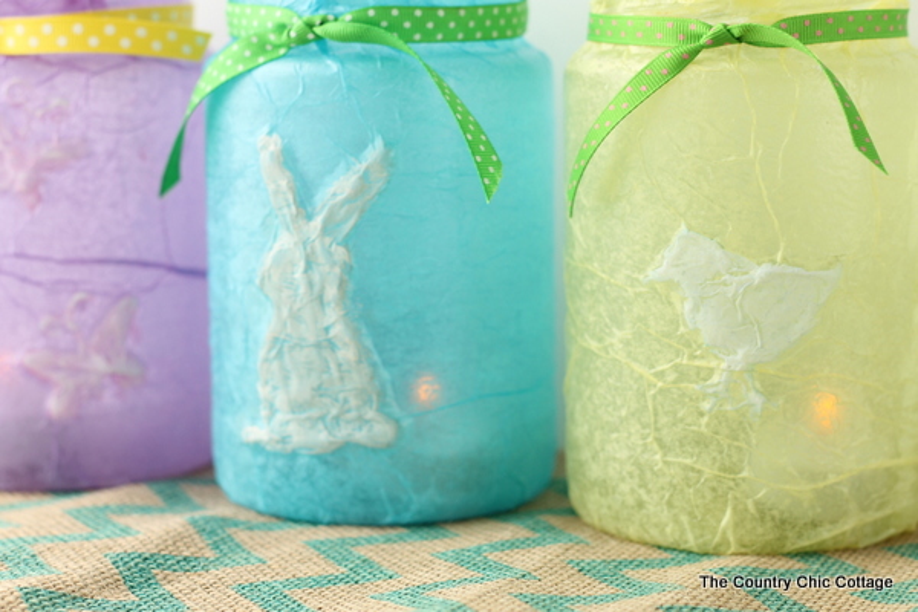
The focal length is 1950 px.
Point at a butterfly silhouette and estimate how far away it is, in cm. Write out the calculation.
Pixel: (87, 358)
Edge pixels: (46, 401), (136, 309)
Size in pixels = √((136 - 46)² + (401 - 309)²) = 129 px
True size ≈ 3.9 cm
Distance from the camera = focal length · true size / size in pixels = 1950 · 3.9 / 129 = 59.0 cm
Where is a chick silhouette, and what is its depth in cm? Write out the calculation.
Pixel: (742, 309)
Edge pixels: (678, 233), (779, 355)
Size in pixels = √((779 - 678)² + (355 - 233)²) = 158 px
True size ≈ 4.2 cm
Distance from the camera = focal length · true size / size in pixels = 1950 · 4.2 / 158 = 51.8 cm
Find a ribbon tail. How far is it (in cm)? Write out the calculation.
Pixel: (450, 97)
Edge pixels: (332, 22), (502, 169)
Size in pixels = √((502 - 332)² + (169 - 22)²) = 225 px
True size ≈ 6.1 cm
Distance from the camera = focal length · true size / size in pixels = 1950 · 6.1 / 225 = 52.9 cm
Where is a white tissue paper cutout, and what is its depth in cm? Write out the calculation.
Pixel: (317, 317)
Edge pixels: (277, 136), (317, 452)
Size in pixels = √((317 - 277)² + (452 - 136)²) = 319 px
True size ≈ 8.9 cm
Distance from the camera = focal length · true size / size in pixels = 1950 · 8.9 / 319 = 54.4 cm
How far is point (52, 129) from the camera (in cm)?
57.9
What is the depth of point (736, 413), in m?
0.52
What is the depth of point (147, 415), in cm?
60.2
